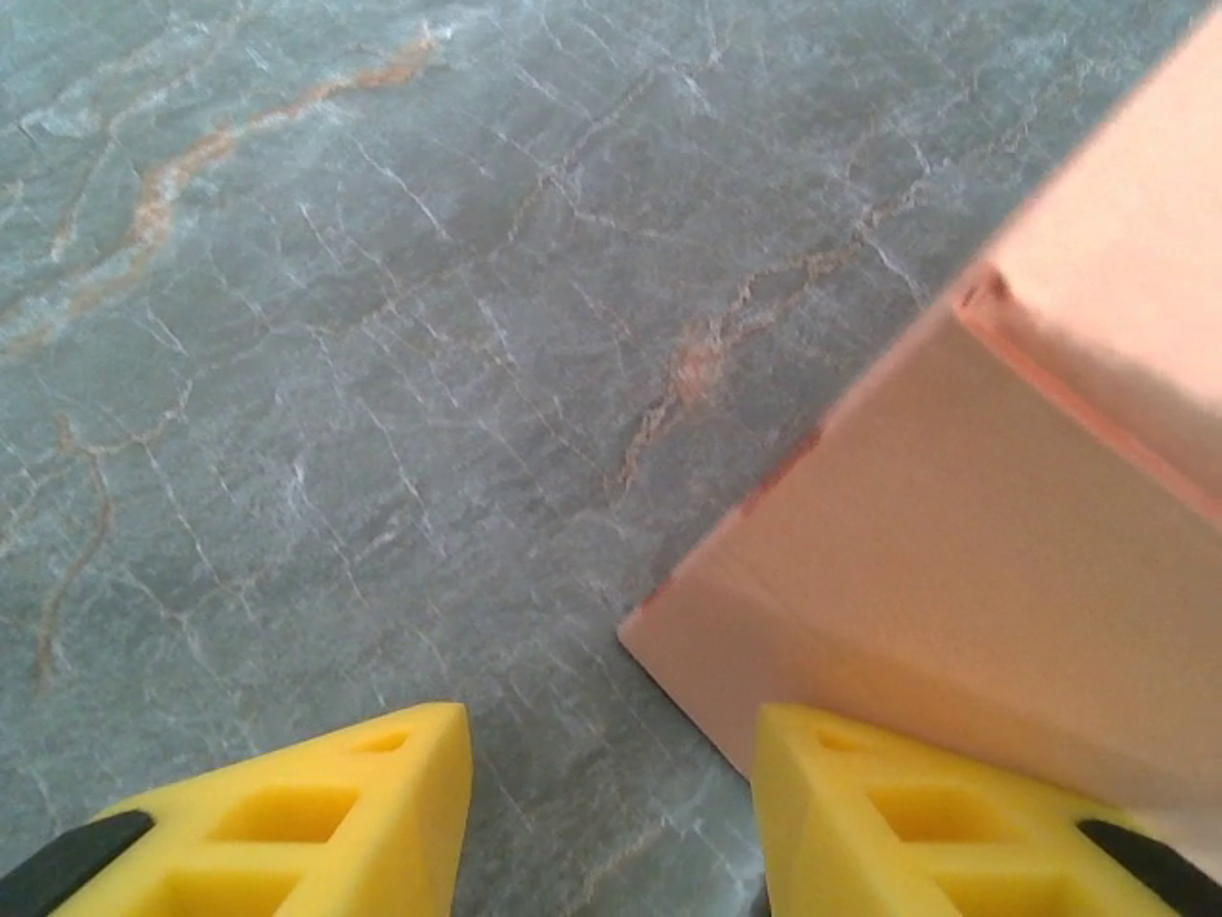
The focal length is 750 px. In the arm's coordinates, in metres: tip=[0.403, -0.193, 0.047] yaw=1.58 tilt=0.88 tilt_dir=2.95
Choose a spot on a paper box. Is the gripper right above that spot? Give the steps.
Paper box: pixel (1012, 516)
Where the gripper would land: (563, 750)
Error right in the picture ≈ 0.019 m
Error up in the picture ≈ 0.014 m
Picture right, in the arm's axes = (cos(yaw), sin(yaw)) = (cos(1.58), sin(1.58)) = (-0.009, 1.000)
Picture up, in the arm's axes = (-sin(yaw), cos(yaw)) = (-1.000, -0.009)
Move = error right * picture right + error up * picture up = 0.019 * (-0.009, 1.000) + 0.014 * (-1.000, -0.009) = (-0.014, 0.019) m
Target = tip + move = (0.403, -0.193) + (-0.014, 0.019) = (0.389, -0.174) m
Distance to move = sqrt((-0.014)^2 + 0.019^2) = 0.024 m
Lined up (within 0.02 m)? 0.024 >= 0.02, so no
